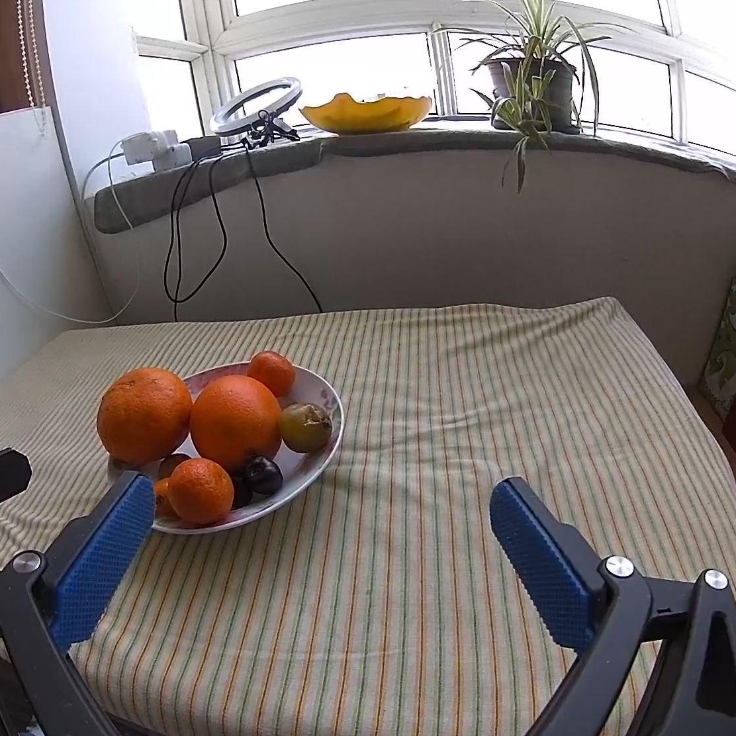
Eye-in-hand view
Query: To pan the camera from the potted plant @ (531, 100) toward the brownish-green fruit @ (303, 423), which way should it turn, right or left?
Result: left
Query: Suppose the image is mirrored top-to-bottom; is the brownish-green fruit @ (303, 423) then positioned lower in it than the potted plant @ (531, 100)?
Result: no
